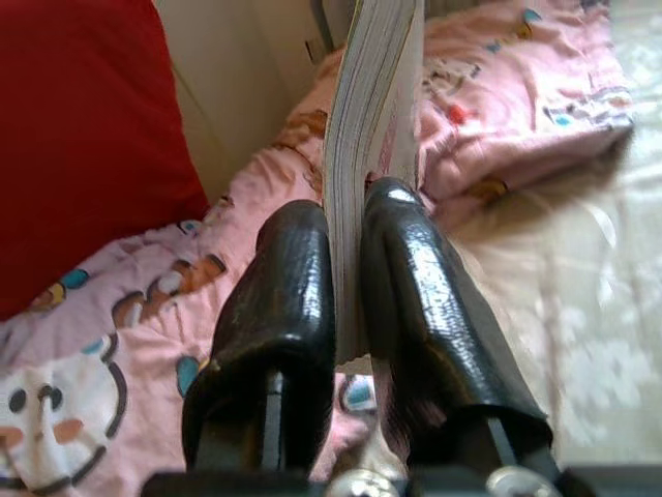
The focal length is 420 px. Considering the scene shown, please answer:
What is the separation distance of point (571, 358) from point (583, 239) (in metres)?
0.165

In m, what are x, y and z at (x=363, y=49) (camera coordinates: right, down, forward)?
(0.007, -0.037, 0.078)

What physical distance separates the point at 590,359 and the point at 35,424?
21.17 inches

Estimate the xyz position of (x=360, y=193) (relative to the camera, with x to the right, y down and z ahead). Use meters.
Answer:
(0.007, -0.010, 0.082)

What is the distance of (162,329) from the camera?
1.676 ft

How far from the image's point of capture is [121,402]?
0.441 meters

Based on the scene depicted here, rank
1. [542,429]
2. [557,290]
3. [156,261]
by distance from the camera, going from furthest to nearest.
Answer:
1. [156,261]
2. [557,290]
3. [542,429]

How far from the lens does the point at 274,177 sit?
79.9 centimetres

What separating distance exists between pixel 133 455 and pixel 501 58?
936mm

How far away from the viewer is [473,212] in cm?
56.5

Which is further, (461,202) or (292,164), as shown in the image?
(292,164)

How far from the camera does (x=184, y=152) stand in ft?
2.686

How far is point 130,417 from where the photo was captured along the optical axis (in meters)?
0.430

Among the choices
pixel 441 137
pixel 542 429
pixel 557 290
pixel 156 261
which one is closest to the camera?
pixel 542 429

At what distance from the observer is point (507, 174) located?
1.781 ft

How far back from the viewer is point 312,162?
77.5 centimetres

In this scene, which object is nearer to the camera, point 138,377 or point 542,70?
point 138,377

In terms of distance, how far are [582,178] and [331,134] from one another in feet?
1.918

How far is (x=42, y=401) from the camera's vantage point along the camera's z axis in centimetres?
42.7

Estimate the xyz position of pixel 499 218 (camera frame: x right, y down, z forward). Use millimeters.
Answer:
(230, -34, 546)

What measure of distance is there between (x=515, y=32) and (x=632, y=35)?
222 millimetres

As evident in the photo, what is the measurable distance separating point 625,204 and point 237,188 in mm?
627

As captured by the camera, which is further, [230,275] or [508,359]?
[230,275]
